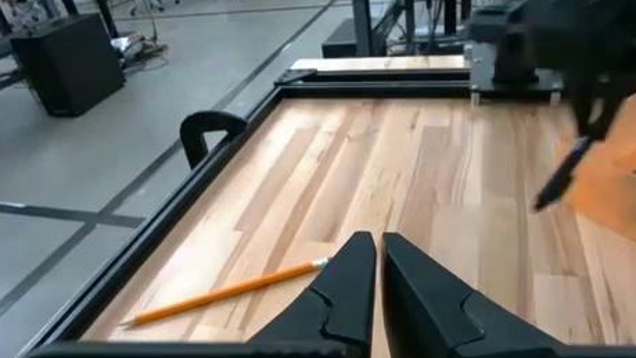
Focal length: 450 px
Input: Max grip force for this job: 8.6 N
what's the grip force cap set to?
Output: It's capped at 8.6 N.
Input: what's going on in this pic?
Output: A robot gripper is over a wooden work surface with a pencil lying on it, with another dark arm blurred at the right and a grey floor behind.
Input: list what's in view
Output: A pencil, a wooden tabletop with a black frame, a black clamp, black gripper fingers, a blurry black arm, something orange at the right, and black boxy things on the floor.
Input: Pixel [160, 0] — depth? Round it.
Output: The distance between the lens and pixel [160, 0] is 20 feet.
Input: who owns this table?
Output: Can't tell from the photo.
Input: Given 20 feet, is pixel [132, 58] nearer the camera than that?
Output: yes
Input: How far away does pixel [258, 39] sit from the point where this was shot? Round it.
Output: Measured from the camera, pixel [258, 39] is 15 feet away.
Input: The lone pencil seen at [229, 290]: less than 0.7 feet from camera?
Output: no
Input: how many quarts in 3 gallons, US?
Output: 3 US gallons is 12 quarts.
